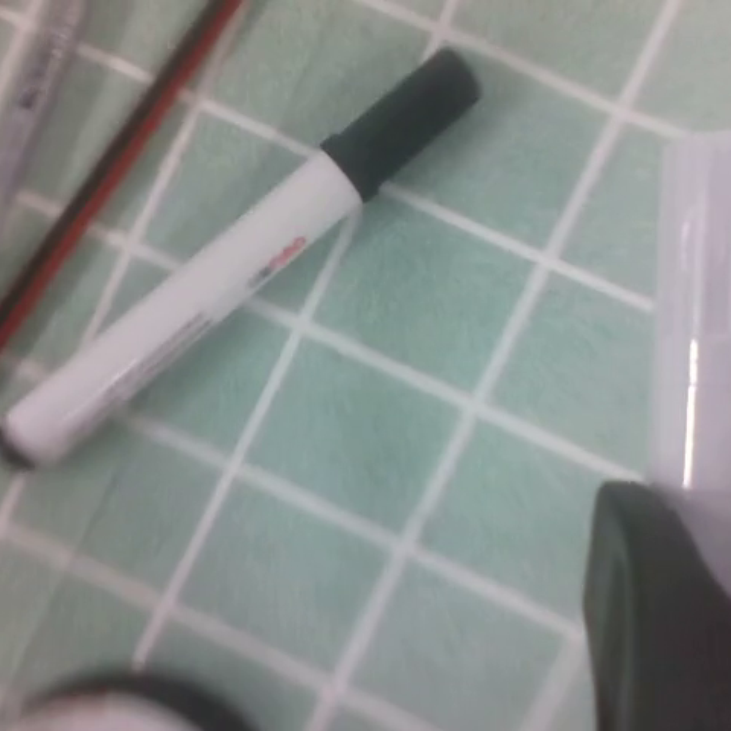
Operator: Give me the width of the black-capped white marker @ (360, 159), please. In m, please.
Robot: Around 0.016 meters, I'd say.
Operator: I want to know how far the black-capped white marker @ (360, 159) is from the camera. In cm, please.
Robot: Around 22.3 centimeters.
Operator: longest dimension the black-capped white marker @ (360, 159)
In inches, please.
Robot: It comes to about 5.8 inches.
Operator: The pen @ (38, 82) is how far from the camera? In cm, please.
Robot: Looks like 23.4 centimeters.
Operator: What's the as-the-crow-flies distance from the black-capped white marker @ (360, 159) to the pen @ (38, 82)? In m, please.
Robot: Around 0.084 meters, point to point.
